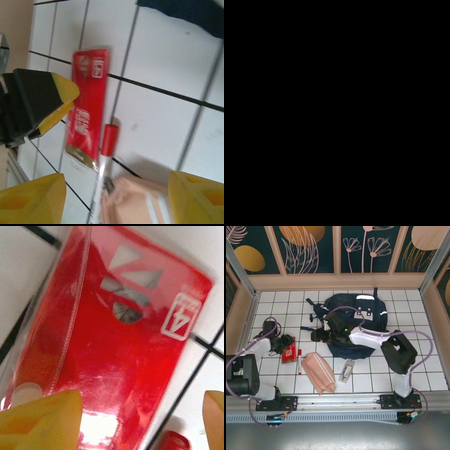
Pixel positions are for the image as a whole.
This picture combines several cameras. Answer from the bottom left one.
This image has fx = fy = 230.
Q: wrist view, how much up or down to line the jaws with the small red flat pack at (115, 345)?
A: 1.3 centimetres up
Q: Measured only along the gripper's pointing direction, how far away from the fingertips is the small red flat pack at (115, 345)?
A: 2.2 centimetres
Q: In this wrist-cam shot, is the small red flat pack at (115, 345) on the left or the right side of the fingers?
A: Left
